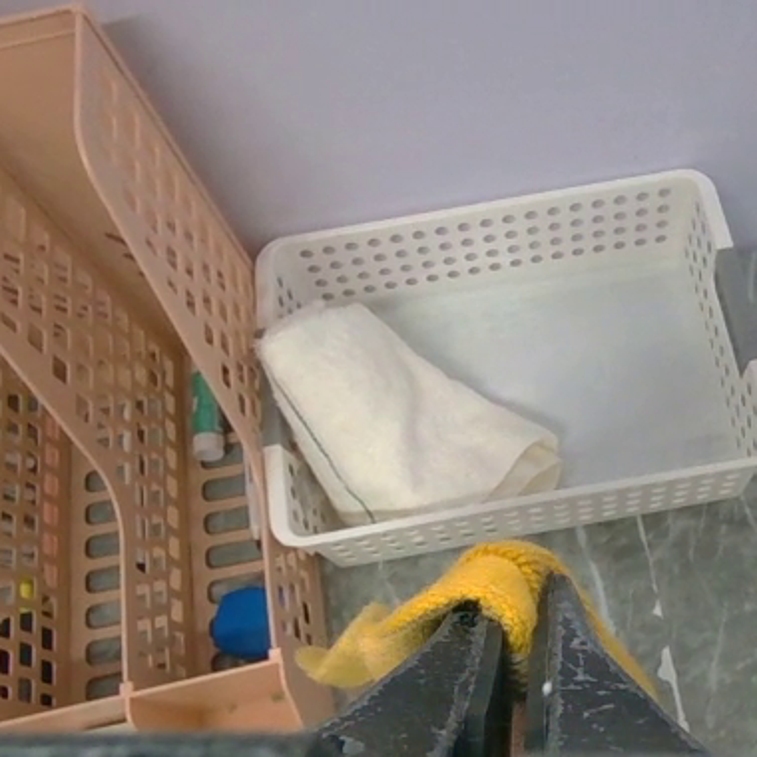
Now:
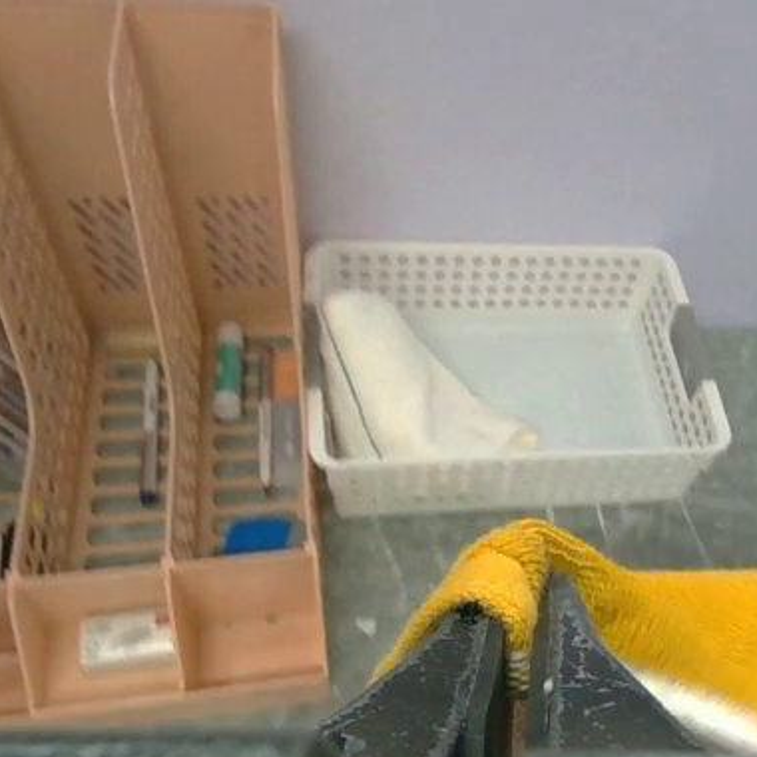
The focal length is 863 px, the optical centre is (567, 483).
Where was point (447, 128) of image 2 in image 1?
[372, 87]
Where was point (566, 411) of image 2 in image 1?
[597, 392]
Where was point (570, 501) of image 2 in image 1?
[600, 519]
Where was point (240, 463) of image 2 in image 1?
[230, 512]
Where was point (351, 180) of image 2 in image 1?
[280, 168]
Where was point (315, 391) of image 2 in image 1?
[274, 448]
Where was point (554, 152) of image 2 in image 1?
[521, 85]
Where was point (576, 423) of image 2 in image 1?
[609, 407]
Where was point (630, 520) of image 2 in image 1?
[678, 530]
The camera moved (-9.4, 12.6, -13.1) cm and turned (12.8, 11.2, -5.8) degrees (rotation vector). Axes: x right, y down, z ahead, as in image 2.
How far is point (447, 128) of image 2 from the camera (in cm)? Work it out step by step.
Match in image 1: (372, 87)
Lens distortion: small
Without the rotation = (372, 87) rotated by (-12.8, -11.2, 5.8) degrees = (239, 261)
Disparity in x = 239 − 447 = -208 px
Pixels from centre = 239 − 567 = -328 px
Depth = (focal length × move right − pixels from centre × move ahead) ÷ disparity = (863 × (-9.4) − (-328) × (-13.1)) ÷ (-208) = (-8112.2 − 4296.8) ÷ (-208) = -12409 ÷ (-208) = 59.7 cm
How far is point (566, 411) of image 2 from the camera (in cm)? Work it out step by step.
Match in image 1: (597, 392)
Lens distortion: small
Without the rotation = (597, 392) rotated by (-12.8, -11.2, 5.8) degrees = (426, 581)
Disparity in y = 581 − 411 = 170 px
Pixels from centre = 581 − 483 = 98 px
Depth = (focal length × move down − pixels from centre × move ahead) ÷ disparity = (863 × 12.6 − 98 × (-13.1)) ÷ 170 = (10873.8 − (-1283.8)) ÷ 170 = 12157.6 ÷ 170 = 71.5 cm
